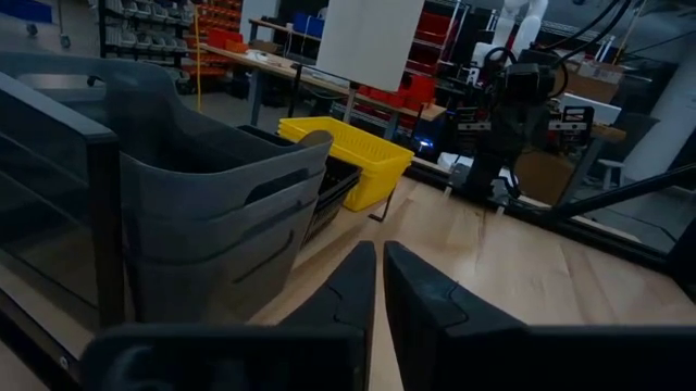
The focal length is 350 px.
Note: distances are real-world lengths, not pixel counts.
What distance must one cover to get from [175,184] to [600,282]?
62.4 cm

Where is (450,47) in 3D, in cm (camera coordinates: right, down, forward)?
(104.4, -158.4, 366.2)

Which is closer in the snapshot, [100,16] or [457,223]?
[457,223]

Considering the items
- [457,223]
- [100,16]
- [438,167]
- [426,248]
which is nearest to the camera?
[426,248]

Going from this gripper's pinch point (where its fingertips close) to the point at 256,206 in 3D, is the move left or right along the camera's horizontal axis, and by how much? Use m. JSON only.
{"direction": "left", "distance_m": 0.062}

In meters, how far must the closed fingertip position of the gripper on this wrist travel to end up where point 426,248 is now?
0.403

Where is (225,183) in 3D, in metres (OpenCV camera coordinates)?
(-0.059, -0.007, 0.165)

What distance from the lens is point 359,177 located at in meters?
0.379

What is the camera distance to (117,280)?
0.593ft

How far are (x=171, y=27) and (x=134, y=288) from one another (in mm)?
4587

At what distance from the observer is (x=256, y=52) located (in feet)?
10.701

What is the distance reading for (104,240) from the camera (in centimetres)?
16.5

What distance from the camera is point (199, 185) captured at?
0.156 meters

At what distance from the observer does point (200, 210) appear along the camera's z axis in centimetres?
16.4

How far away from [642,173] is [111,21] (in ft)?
19.013

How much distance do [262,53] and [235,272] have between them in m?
3.461

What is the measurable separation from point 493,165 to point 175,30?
4340mm

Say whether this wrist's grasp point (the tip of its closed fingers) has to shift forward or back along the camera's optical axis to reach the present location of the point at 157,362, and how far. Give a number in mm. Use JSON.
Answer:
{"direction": "back", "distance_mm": 76}

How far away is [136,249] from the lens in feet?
0.567

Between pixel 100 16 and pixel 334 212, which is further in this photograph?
pixel 100 16

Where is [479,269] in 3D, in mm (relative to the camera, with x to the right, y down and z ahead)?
(175, 98, 480)

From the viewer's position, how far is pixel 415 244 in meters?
0.499

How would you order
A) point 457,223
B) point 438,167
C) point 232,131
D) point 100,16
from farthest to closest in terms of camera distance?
point 100,16 → point 438,167 → point 457,223 → point 232,131

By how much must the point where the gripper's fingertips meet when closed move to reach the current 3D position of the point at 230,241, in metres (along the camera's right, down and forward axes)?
(-0.076, 0.004, 0.081)

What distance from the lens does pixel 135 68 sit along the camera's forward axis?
0.295 metres

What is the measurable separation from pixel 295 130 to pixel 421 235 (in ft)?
0.793

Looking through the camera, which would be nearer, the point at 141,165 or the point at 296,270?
the point at 141,165
